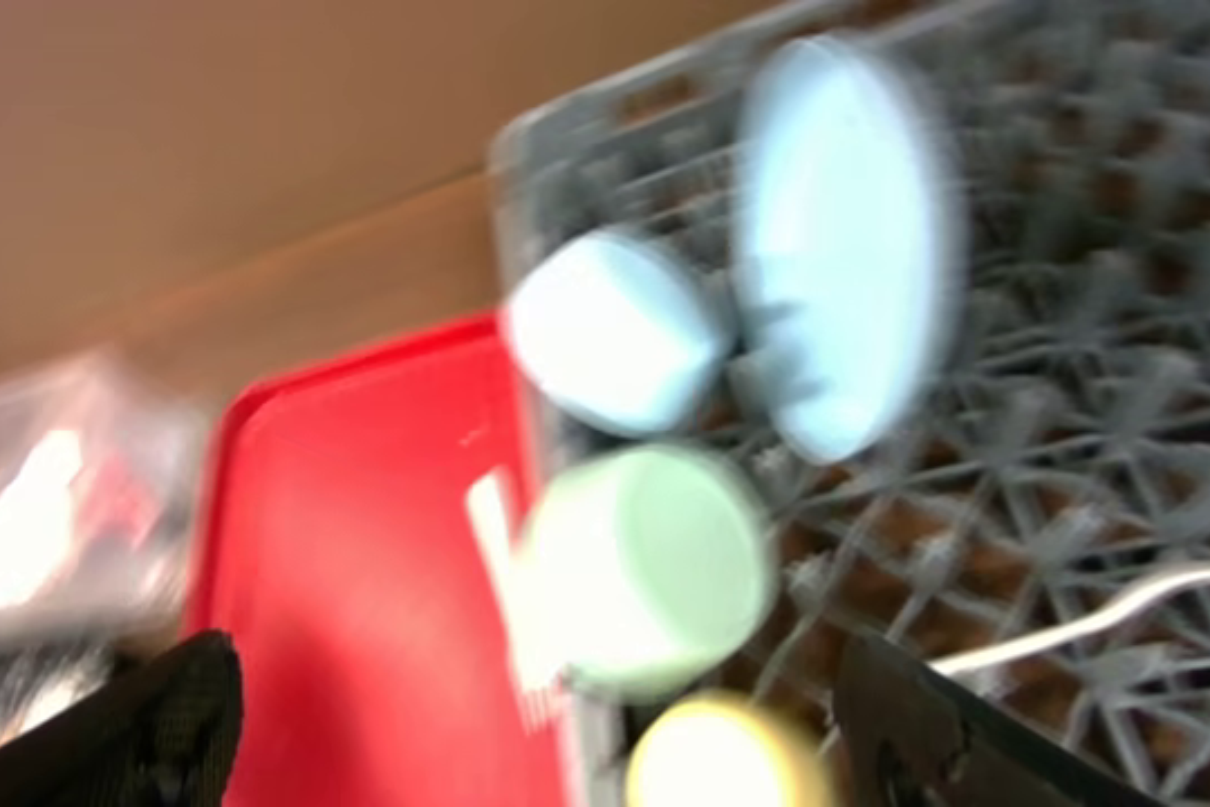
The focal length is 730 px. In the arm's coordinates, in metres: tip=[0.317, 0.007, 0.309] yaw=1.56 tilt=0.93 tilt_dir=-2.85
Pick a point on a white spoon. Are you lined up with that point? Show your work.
White spoon: at (1117, 610)
Where the gripper would land if it went straight down: (742, 719)
Gap right in the picture ≈ 0.155 m
Gap up in the picture ≈ 0.046 m
Picture right, in the arm's axes = (cos(yaw), sin(yaw)) = (cos(1.56), sin(1.56)) = (0.011, 1.000)
Picture up, in the arm's axes = (-sin(yaw), cos(yaw)) = (-1.000, 0.011)
Move = gap right × picture right + gap up × picture up = 0.155 × (0.011, 1.000) + 0.046 × (-1.000, 0.011) = (-0.044, 0.156) m
Target = tip + move = (0.317, 0.007) + (-0.044, 0.156) = (0.273, 0.163) m
Length of the move = √((-0.044)² + 0.156²) = 0.162 m
Lined up (within 0.02 m)? 0.162 ≥ 0.02, so no
